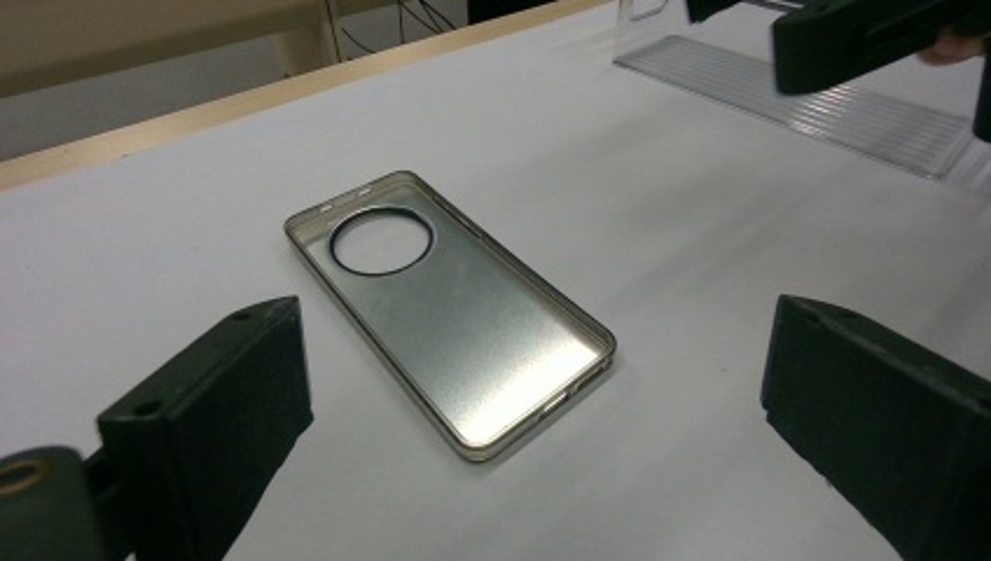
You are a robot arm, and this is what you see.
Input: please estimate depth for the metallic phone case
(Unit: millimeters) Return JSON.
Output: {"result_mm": 221}
